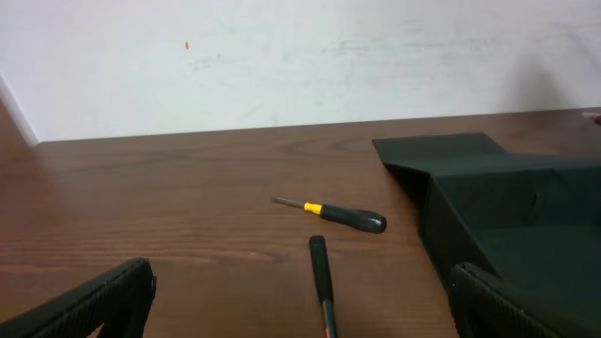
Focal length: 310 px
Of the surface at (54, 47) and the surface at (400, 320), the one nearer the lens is the surface at (400, 320).
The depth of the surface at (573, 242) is 31.4 cm.
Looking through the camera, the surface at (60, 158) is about 56.2 cm away.
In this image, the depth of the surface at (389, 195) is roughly 40.4 cm.
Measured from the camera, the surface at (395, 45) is 54.4 cm away.
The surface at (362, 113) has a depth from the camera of 61.1 cm.
